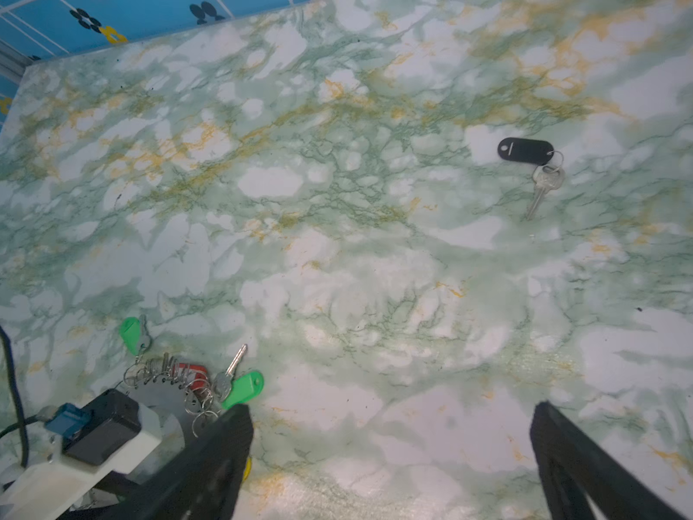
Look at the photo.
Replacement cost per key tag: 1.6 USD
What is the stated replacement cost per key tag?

1.6 USD

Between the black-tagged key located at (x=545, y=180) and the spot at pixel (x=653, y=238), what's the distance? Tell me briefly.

3.6 in or so.

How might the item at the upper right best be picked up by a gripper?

Grip the flat tag gently

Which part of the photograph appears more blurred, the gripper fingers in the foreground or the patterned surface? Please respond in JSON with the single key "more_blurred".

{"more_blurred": "gripper fingers"}

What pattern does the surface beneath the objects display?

A marble-like pattern

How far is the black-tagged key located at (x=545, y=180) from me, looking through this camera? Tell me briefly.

It's roughly 9.2 in from the lens.

